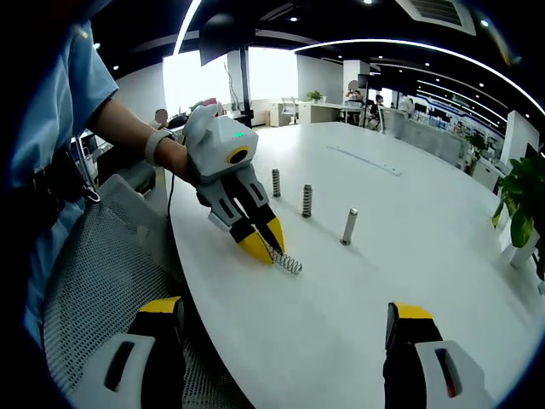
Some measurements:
Q1. From where the camera is, is the point at (370, 325) the more distant one compared to the point at (294, 281)? Write 1 for yes and 0 for no.
A1. 0

Q2. how far away is the point at (287, 319) from the point at (370, 325)
A2. About 94 millimeters.

Q3. Figure out the depth difference between the point at (409, 218) and the closer point at (231, 279)
A3. About 80 millimeters further away.

Q4. Please report the distance between the lens and the point at (158, 292).
A4. About 184 millimeters from the camera.

Q5. How far away from the viewer does the point at (232, 268) sit?
A5. Its depth is about 231 millimeters.

Q6. How far back from the lens is the point at (287, 319)?
A6. I'd estimate 174 millimeters.

Q7. how far away is the point at (158, 292) from the point at (231, 279)
A7. My estimate is 104 millimeters.

